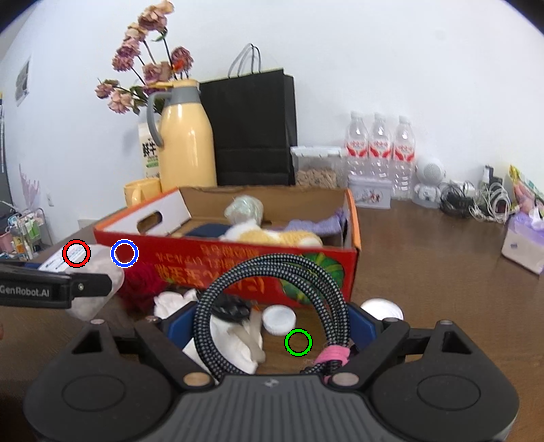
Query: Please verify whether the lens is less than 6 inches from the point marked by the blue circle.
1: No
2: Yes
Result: 1
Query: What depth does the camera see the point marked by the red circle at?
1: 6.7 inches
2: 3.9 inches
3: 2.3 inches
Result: 1
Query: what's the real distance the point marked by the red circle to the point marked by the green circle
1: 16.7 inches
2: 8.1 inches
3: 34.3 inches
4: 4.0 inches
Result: 2
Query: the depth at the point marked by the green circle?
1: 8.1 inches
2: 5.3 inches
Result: 1
